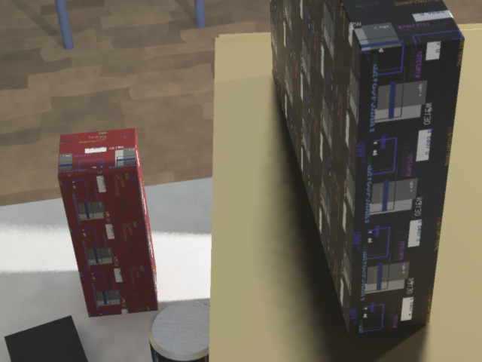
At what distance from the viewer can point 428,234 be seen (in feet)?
1.906

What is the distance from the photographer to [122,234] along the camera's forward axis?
1032mm

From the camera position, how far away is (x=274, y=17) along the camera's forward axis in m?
0.784

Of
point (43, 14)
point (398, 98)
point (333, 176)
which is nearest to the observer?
point (398, 98)

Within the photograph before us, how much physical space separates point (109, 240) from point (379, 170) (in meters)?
0.543

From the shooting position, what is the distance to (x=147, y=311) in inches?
43.88

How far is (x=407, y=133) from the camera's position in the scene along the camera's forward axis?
52.7 cm

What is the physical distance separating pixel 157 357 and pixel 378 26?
0.529m

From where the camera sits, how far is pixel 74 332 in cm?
106.9

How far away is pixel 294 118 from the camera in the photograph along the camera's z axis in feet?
2.443

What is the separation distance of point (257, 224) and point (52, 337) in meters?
0.437

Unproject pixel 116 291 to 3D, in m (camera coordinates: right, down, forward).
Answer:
(-0.137, 0.121, 1.089)

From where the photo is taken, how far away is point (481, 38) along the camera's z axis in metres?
0.872

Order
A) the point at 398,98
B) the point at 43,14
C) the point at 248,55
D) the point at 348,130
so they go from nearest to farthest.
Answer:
the point at 398,98, the point at 348,130, the point at 248,55, the point at 43,14

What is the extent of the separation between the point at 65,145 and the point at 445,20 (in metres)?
0.579

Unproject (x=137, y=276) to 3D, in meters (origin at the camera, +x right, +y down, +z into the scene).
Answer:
(-0.112, 0.103, 1.076)

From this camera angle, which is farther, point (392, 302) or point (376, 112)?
point (392, 302)

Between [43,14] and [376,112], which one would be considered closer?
[376,112]

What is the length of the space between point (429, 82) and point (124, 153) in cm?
53.2

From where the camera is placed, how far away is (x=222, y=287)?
66.6 centimetres

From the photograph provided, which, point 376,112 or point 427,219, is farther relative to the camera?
point 427,219

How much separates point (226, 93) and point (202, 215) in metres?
0.418

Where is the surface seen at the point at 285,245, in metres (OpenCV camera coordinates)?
(0.031, 0.045, 0.693)
